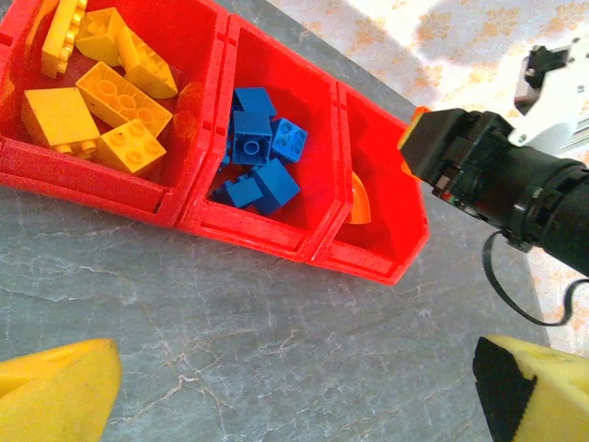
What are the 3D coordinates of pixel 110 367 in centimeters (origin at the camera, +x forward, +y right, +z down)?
(9.1, -4.6, 3.7)

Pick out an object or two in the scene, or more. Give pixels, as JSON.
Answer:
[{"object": "orange arch", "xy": [359, 197]}]

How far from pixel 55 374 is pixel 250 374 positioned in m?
0.23

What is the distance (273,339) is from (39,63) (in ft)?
0.88

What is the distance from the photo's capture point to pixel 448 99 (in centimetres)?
67.1

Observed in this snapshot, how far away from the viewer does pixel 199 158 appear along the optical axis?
240mm

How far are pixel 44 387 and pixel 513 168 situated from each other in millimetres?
271

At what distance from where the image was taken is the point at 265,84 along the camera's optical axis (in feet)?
1.16

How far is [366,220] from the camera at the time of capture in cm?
41.2

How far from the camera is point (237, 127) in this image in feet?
0.99

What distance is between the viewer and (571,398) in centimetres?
6.2

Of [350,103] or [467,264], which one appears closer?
[350,103]

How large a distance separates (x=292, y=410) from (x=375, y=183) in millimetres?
266

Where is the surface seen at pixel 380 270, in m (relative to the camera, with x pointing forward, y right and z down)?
(0.373, 0.093, 0.050)

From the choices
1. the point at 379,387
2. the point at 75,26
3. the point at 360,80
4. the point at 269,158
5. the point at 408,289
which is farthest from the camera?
the point at 360,80

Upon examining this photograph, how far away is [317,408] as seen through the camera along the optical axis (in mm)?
313

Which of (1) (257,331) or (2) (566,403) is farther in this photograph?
(1) (257,331)

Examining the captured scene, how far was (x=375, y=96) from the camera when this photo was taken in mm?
565
